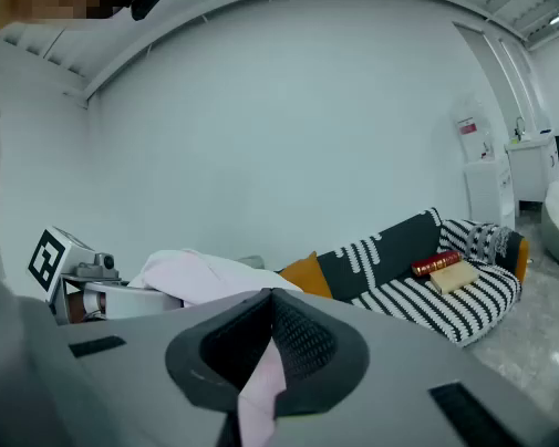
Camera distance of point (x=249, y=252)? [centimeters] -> Around 108.2 centimeters.
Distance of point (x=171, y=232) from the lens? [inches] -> Somewhere near 42.6 inches.
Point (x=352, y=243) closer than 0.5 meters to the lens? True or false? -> False.
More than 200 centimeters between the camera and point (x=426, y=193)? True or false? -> False.
